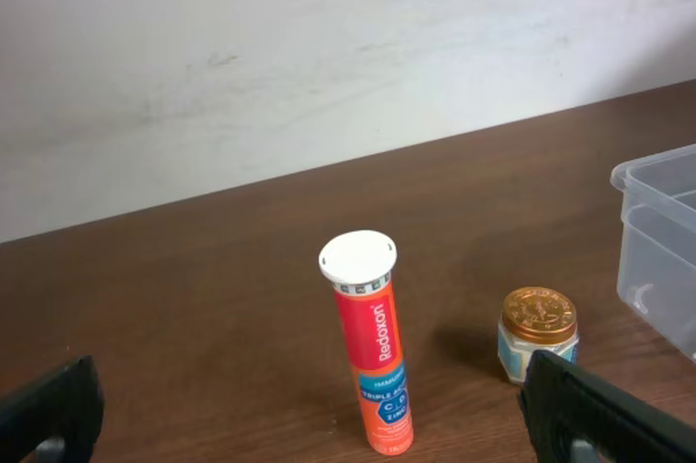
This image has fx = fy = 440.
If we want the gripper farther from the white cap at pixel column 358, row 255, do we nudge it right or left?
Left
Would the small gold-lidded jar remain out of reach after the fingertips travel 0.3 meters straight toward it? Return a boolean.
False
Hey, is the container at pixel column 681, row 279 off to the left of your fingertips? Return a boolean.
False
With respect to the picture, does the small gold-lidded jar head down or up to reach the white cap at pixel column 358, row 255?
Up
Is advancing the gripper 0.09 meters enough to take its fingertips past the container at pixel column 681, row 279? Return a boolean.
False
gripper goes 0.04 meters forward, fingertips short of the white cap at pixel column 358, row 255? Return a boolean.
True
